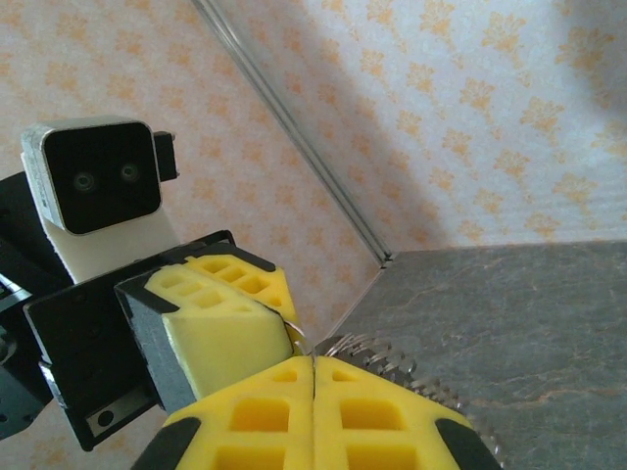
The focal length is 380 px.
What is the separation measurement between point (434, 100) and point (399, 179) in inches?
8.30

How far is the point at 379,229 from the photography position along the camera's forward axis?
3.200 feet

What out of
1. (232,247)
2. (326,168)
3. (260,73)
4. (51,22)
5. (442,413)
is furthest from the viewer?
(326,168)

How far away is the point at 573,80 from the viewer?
472 millimetres

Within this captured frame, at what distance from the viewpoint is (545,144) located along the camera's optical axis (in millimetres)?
547

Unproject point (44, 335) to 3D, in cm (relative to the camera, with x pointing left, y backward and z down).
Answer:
(10.1, -14.0, 3.8)

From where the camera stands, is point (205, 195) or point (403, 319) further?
point (205, 195)

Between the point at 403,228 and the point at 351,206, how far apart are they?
0.141 m

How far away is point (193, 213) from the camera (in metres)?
0.785

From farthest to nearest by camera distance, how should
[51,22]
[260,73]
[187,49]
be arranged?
[260,73] > [187,49] > [51,22]

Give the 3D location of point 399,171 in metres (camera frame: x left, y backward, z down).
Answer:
(-0.168, -0.789, -0.124)

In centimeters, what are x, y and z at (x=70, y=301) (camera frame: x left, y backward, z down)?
(9.4, -14.5, 2.6)

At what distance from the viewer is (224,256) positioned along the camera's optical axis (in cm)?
16.4

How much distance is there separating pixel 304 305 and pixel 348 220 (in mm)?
243

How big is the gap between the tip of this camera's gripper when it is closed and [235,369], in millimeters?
38

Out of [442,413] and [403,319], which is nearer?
[442,413]

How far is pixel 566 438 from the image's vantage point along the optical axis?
39.3cm

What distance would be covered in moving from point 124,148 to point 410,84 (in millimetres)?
572

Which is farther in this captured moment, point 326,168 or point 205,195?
point 326,168

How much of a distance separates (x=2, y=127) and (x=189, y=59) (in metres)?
0.359

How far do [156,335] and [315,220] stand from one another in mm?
807

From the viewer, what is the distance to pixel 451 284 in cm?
71.6

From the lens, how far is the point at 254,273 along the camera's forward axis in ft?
0.494

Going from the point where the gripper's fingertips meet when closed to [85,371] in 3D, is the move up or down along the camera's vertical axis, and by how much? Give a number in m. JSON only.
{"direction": "down", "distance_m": 0.021}

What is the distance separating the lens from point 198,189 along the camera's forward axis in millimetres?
793

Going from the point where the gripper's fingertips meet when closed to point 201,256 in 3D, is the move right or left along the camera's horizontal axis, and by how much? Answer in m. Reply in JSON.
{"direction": "left", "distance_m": 0.050}

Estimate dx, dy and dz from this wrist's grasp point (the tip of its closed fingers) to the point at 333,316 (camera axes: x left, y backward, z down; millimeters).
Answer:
(-39, -848, 174)
